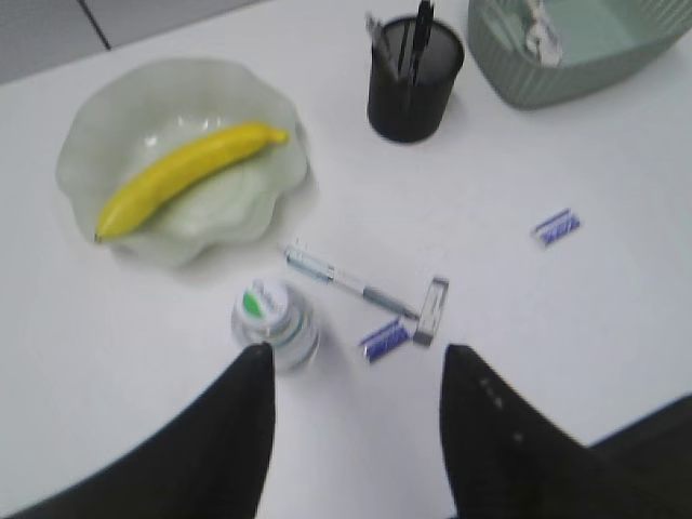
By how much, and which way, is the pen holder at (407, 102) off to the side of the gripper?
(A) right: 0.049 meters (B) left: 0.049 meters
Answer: (A)
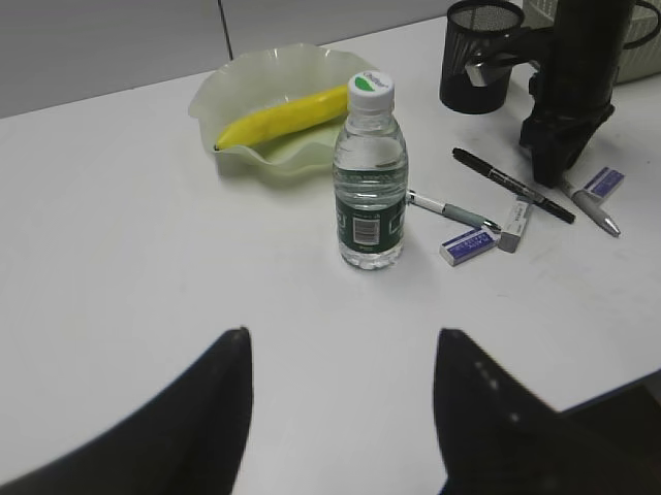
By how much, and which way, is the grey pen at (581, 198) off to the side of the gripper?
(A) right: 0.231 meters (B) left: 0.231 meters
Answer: (A)
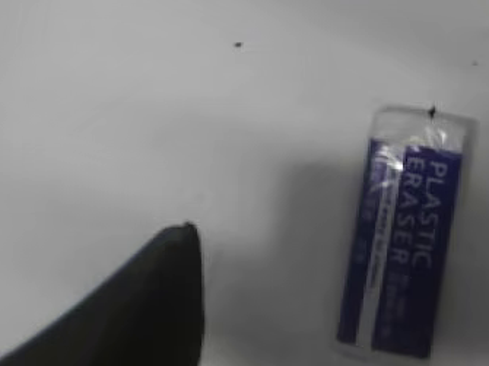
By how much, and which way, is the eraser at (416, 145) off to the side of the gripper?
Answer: right: 0.013 meters
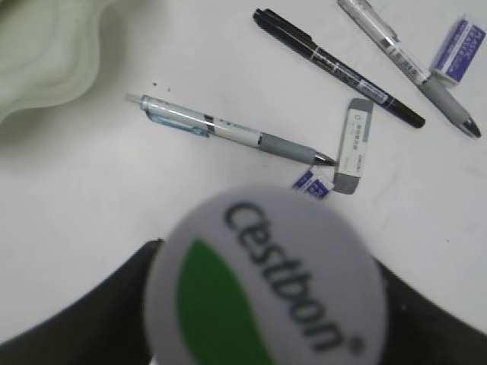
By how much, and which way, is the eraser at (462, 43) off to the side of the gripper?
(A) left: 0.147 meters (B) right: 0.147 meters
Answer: (B)
